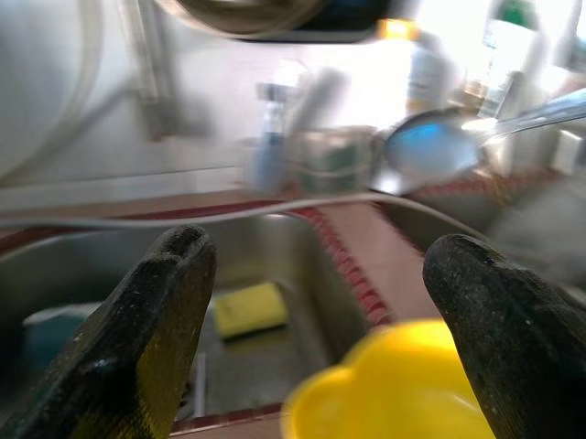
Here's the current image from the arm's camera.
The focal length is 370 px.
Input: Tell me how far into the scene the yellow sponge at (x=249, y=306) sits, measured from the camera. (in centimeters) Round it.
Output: The yellow sponge at (x=249, y=306) lies at roughly 52 cm from the camera.
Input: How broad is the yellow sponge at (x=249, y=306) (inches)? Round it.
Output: Side to side, the width of the yellow sponge at (x=249, y=306) is about 4 in.
